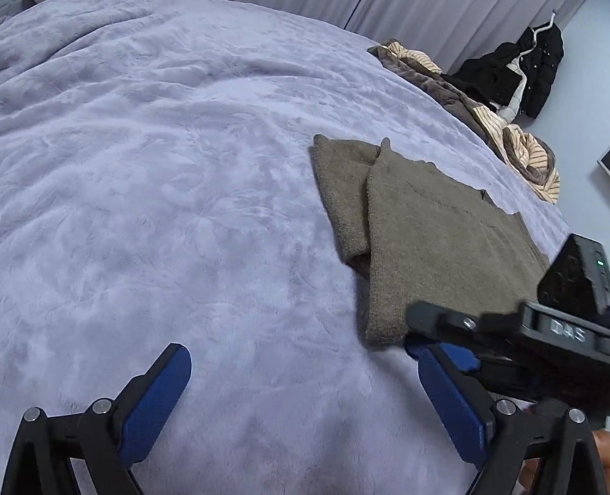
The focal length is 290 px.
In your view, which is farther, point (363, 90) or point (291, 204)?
point (363, 90)

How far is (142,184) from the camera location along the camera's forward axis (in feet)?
0.660

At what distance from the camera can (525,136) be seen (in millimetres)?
718

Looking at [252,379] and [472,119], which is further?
[472,119]

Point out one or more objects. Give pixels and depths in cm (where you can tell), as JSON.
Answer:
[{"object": "olive-brown knit sweater", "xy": [440, 236], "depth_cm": 28.7}, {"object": "lilac blanket", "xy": [139, 190], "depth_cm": 19.6}, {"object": "black jacket", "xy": [528, 74]}]

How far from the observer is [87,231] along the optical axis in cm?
16.0

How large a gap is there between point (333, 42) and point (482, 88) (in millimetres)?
1265

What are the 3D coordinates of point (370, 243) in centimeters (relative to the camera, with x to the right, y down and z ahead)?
(5.5, -0.3, 23.6)

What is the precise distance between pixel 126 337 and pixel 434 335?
7.16 inches

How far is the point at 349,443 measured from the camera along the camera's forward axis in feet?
0.445

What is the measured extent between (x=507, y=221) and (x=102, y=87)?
2.113 feet

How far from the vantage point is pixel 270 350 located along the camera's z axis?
15.8 centimetres

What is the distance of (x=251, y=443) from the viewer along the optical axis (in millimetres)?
119

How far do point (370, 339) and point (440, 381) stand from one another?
0.098 meters

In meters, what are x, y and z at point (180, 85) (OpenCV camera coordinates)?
(-0.165, -0.219, 0.312)

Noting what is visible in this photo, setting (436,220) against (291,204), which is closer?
(291,204)

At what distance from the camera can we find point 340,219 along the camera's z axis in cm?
24.5

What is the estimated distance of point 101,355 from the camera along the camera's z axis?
4.58 inches
